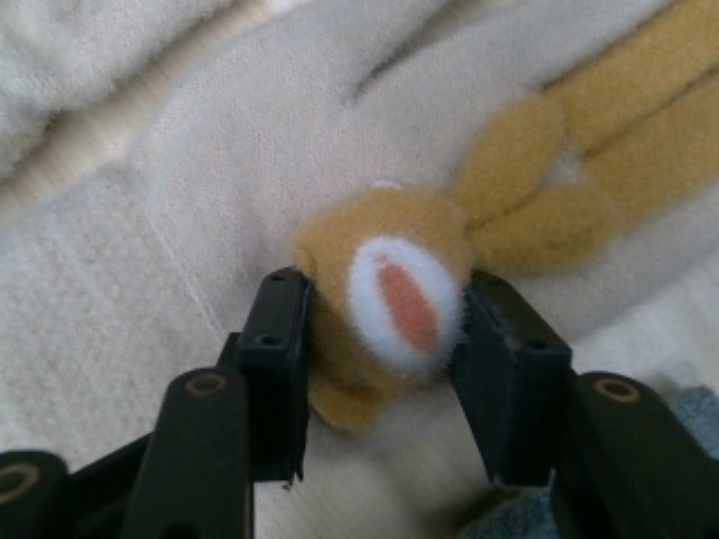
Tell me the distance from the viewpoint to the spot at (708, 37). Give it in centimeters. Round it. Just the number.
11
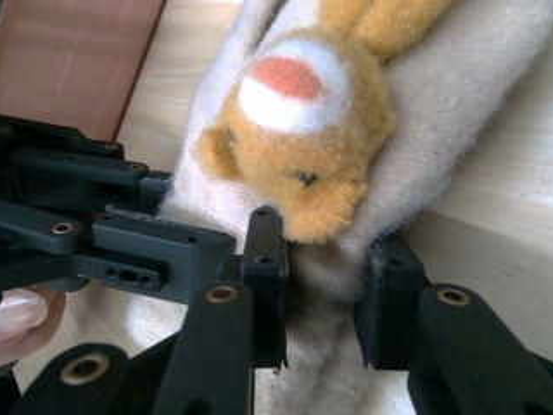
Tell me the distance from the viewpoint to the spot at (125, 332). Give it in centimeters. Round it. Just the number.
19
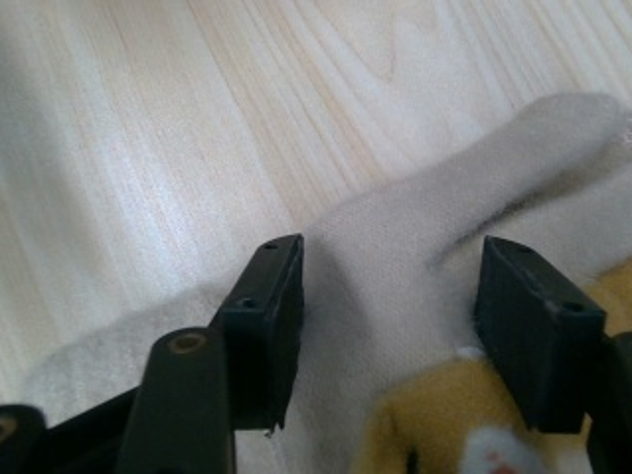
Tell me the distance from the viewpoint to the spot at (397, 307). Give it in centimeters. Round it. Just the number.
10
